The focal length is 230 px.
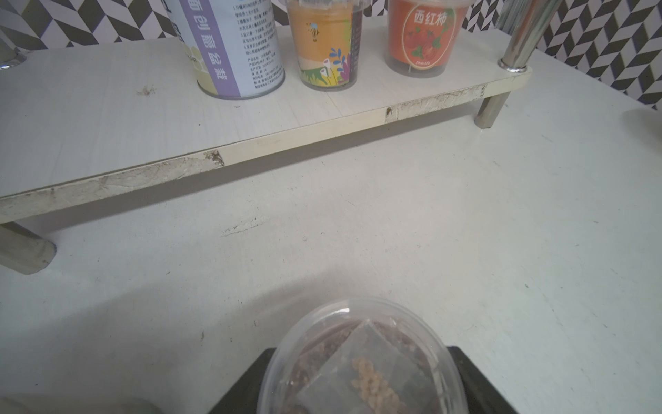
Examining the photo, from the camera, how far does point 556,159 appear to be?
0.905 ft

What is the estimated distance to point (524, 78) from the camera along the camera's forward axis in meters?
0.248

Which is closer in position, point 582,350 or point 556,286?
point 582,350

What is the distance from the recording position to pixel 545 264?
0.197 m

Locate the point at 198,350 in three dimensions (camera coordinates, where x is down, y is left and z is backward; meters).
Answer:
(0.077, 0.098, -0.148)

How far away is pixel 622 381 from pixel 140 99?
1.288 ft

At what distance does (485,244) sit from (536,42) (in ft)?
0.649

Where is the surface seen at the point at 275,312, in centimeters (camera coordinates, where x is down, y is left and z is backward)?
(6.0, 5.3, -16.3)

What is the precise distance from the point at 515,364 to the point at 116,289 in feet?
0.923

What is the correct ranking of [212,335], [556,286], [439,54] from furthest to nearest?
1. [439,54]
2. [556,286]
3. [212,335]

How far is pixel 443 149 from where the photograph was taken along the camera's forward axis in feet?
0.892

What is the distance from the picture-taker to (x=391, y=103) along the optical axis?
19.7 cm

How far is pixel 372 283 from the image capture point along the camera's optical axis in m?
0.179

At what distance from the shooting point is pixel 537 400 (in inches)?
5.69

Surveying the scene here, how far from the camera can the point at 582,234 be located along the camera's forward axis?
0.713 feet

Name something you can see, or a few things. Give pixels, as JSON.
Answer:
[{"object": "clear plastic tub", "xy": [361, 362]}]

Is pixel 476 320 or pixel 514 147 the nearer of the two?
pixel 476 320

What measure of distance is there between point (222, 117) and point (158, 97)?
0.190 feet
